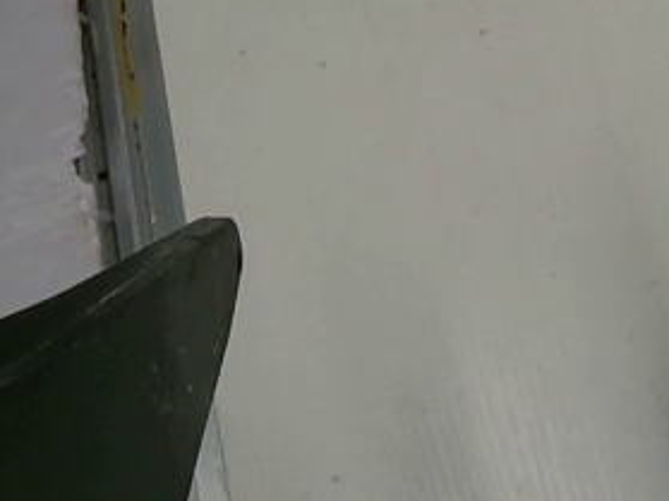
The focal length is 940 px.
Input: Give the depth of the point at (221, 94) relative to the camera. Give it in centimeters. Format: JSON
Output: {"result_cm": 39.0}
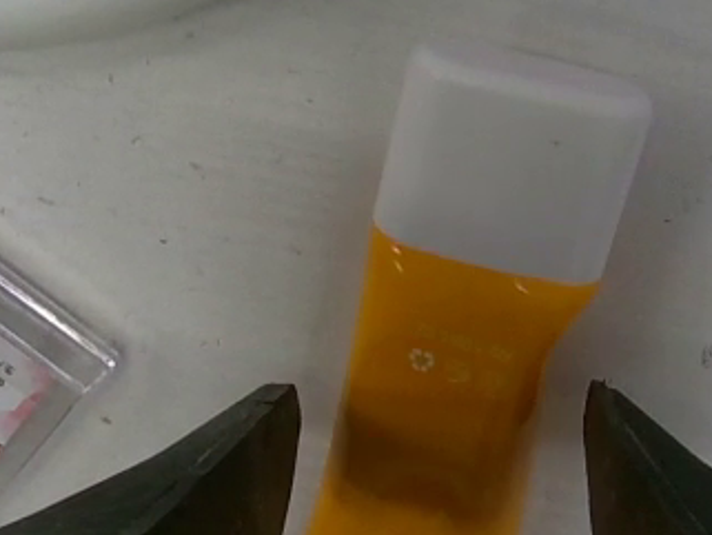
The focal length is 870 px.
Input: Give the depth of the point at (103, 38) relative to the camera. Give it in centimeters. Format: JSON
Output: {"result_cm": 14.7}
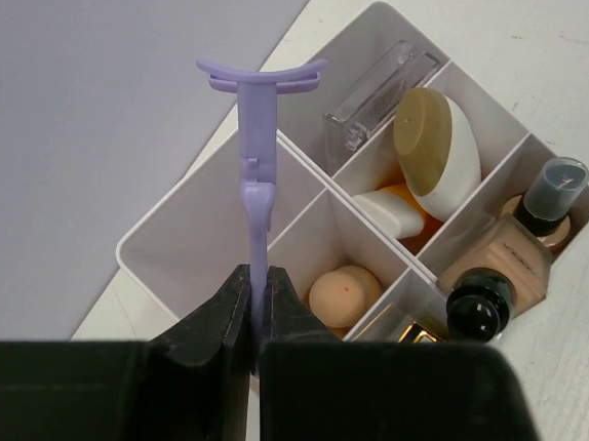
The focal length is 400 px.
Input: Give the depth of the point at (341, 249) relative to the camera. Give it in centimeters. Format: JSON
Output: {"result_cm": 24.5}
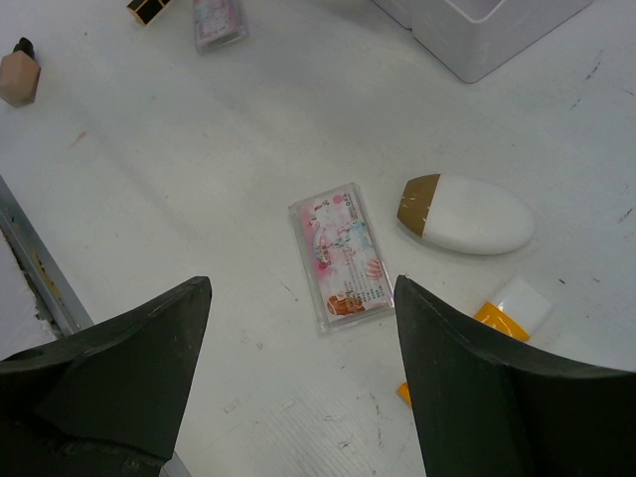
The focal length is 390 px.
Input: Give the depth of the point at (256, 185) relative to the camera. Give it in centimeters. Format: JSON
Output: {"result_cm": 37.9}
